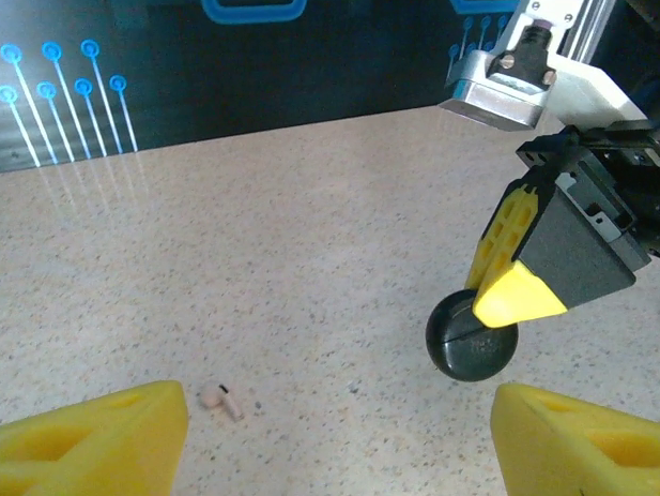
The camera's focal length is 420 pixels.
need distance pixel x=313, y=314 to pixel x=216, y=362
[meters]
0.084 m

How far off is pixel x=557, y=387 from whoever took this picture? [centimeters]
29.0 cm

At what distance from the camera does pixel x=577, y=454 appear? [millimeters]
60 mm

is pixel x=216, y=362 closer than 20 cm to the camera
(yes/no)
No

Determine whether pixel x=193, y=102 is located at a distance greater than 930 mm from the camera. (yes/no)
No

